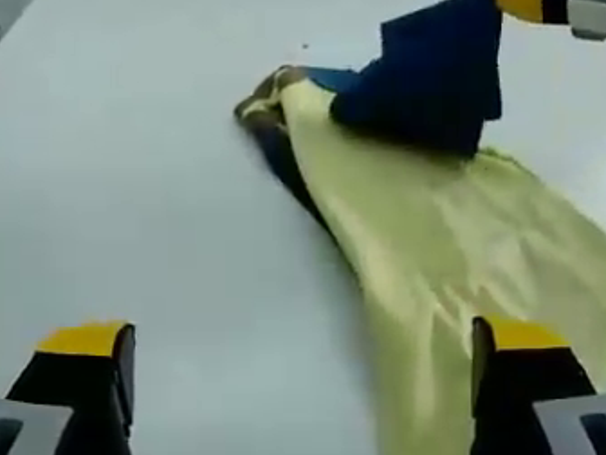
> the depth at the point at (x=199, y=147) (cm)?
30.9
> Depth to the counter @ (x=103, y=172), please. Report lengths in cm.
28.1
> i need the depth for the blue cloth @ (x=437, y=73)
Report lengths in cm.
26.0
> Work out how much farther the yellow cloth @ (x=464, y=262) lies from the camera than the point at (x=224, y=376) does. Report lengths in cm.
5.4
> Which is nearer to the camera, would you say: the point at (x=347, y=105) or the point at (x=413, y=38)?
point at (x=413, y=38)
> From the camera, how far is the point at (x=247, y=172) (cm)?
29.3
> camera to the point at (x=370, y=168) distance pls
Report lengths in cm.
30.0
